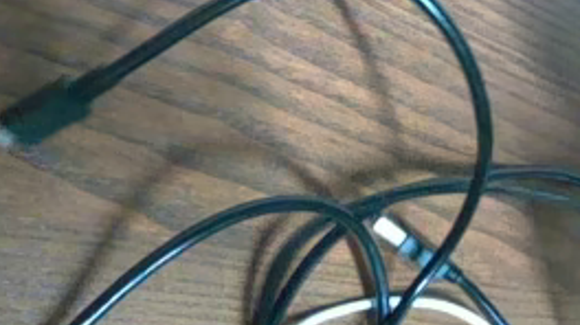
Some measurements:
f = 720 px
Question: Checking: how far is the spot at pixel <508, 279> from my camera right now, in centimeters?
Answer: 27.8 cm from the camera.

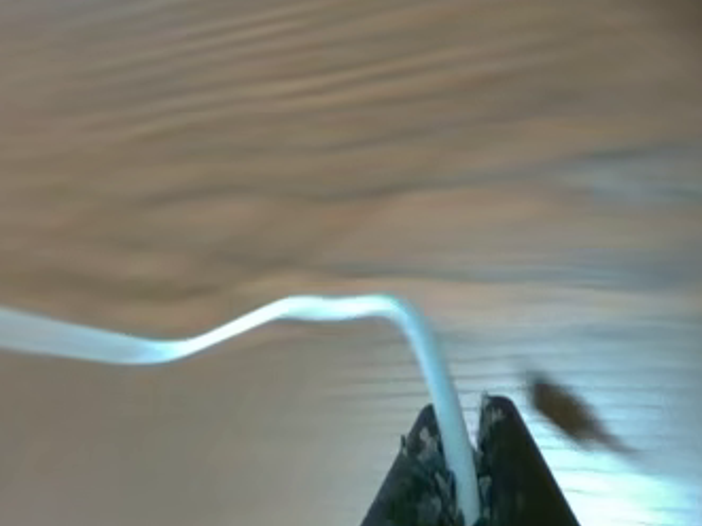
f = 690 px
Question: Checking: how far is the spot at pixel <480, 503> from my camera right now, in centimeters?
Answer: 7.2 cm from the camera.

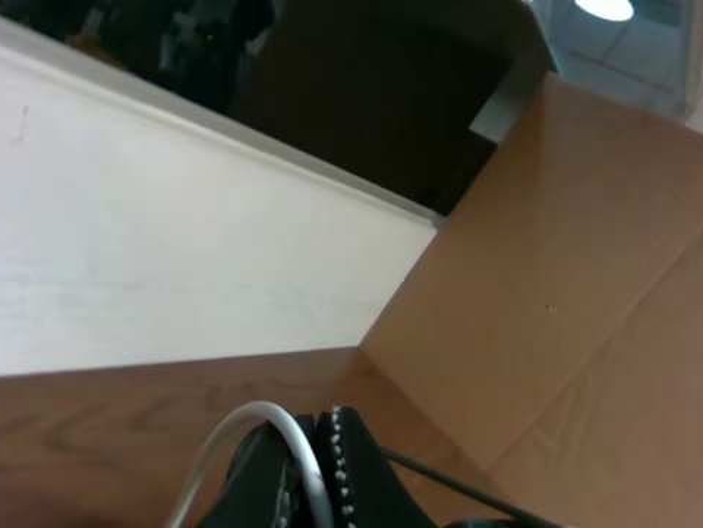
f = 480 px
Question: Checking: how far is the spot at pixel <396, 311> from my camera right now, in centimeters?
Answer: 119.1 cm from the camera.

